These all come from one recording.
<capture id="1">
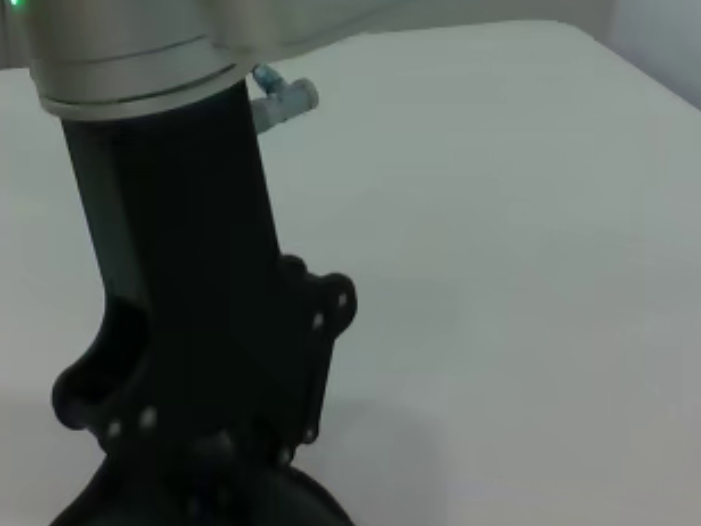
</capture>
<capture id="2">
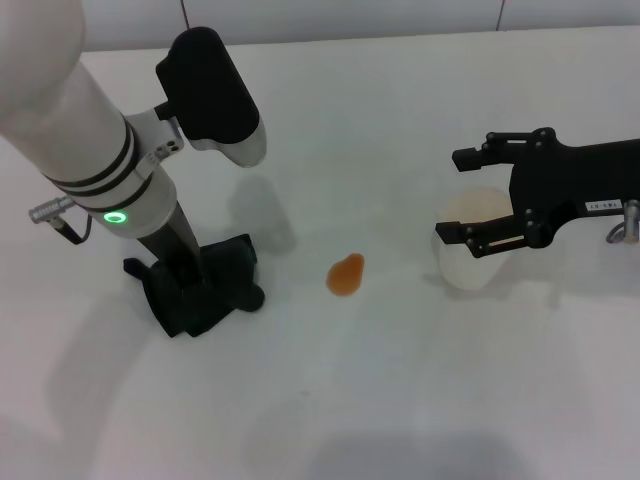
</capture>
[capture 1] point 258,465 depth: 37.5 centimeters
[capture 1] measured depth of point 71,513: 40.9 centimeters
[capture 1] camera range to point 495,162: 66.9 centimeters
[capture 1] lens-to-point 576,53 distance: 79.5 centimeters
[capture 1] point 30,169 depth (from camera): 64.3 centimeters
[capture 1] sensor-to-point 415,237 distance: 60.2 centimeters
